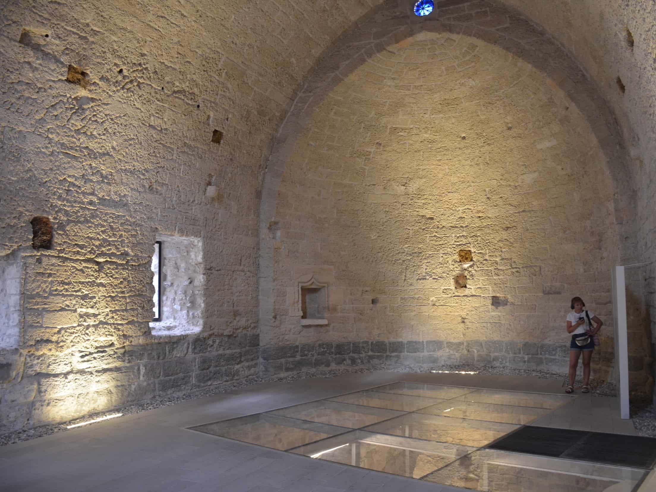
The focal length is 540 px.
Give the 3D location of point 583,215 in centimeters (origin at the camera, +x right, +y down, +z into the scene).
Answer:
(355, -42, 738)

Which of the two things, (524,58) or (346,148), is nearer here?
(524,58)

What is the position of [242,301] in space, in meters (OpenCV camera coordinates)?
(-1.17, 0.77, 7.40)

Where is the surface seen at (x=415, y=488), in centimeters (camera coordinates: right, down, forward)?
(50, 140, 308)

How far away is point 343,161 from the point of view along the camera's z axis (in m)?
8.50

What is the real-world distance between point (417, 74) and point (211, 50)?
3188 mm

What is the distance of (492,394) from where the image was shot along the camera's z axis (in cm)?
618

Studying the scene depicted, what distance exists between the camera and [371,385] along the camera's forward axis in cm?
694

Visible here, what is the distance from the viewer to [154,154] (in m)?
6.12

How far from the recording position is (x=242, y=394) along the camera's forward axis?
6345 mm

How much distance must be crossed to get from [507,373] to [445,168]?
329 cm

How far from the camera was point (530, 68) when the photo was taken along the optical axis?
711 cm

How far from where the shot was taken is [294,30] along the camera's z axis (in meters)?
7.03

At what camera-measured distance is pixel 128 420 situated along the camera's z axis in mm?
5080

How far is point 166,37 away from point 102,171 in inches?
64.1

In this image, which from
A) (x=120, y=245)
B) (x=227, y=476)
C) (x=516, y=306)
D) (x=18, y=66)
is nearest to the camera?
(x=227, y=476)

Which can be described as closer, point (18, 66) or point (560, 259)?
point (18, 66)

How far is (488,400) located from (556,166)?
369 centimetres

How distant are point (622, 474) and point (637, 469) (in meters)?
0.15

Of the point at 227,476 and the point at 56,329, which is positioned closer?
the point at 227,476

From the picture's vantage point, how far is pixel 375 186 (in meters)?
8.72

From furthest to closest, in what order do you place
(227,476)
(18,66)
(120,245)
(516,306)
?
(516,306) → (120,245) → (18,66) → (227,476)

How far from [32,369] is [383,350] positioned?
17.2ft
